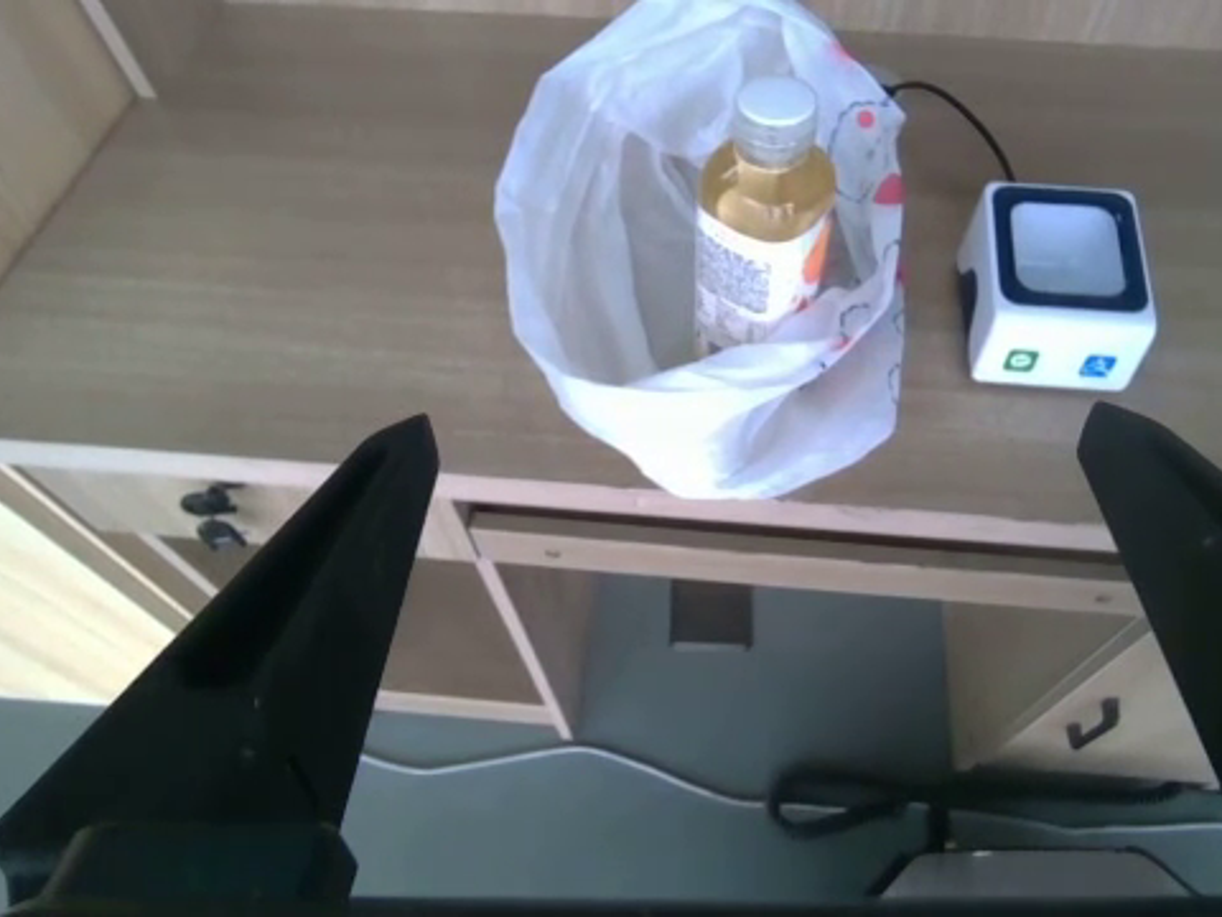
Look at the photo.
The estimated width of the cap at (x=775, y=105) is 0.04 metres.
The depth at the bag at (x=742, y=421) is 0.43 metres.
Looking through the camera, the cap at (x=775, y=105) is about 0.38 metres away.
The bottle at (x=770, y=174) is at a depth of 0.39 metres.
